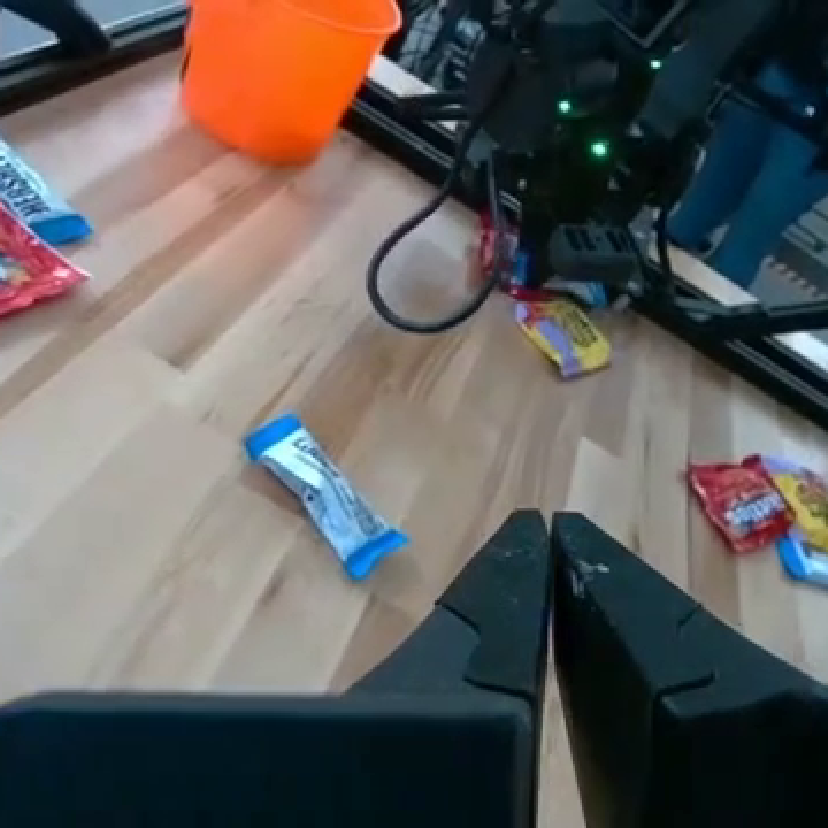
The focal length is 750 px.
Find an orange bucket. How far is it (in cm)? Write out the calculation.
Location: (284, 54)
Edge pixels: (182, 81), (362, 81)
Size in pixels = 362 - 182 = 180 px
Real size ~ 12.4 cm
Distance from the camera = focal length * real size / size in pixels = 750 * 12.4 / 180 = 51.7 cm
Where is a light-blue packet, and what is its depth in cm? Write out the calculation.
Location: (284, 447)
Edge pixels: (267, 425), (380, 559)
Size in pixels = sqrt((380 - 267)**2 + (559 - 425)**2) = 175 px
Real size ~ 8.8 cm
Distance from the camera = focal length * real size / size in pixels = 750 * 8.8 / 175 = 37.7 cm
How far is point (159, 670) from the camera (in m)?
0.285
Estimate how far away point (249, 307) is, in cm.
43.8
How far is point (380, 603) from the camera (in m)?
0.351
